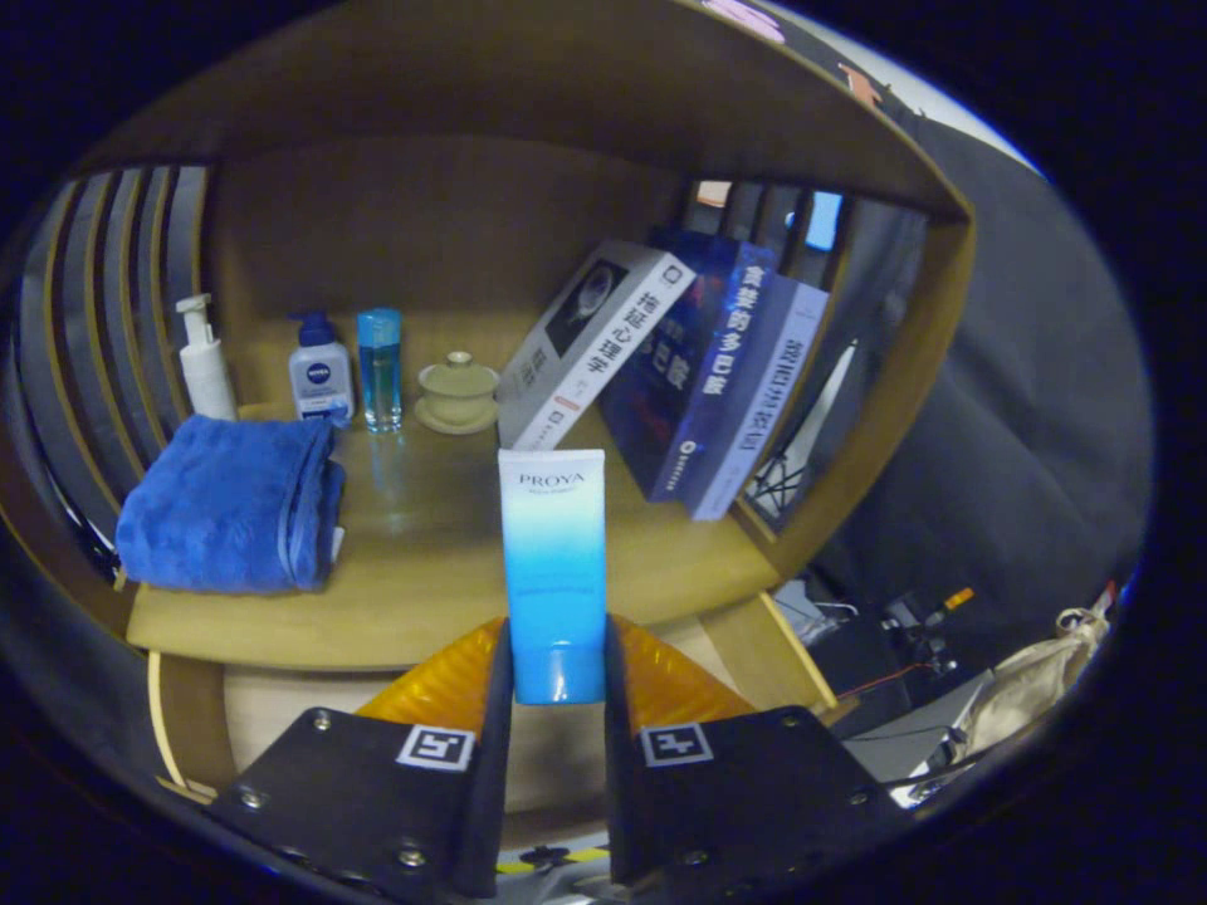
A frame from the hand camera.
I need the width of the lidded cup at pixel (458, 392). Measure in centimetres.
around 7.2 centimetres
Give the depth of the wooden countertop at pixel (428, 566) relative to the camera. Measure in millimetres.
around 271 millimetres
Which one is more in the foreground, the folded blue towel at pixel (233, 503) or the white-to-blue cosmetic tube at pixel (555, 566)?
the white-to-blue cosmetic tube
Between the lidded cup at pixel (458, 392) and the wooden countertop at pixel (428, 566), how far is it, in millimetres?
around 183 millimetres
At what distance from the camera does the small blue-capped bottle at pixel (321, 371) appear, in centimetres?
around 33.1 centimetres
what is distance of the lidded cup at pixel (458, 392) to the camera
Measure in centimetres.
around 36.2 centimetres
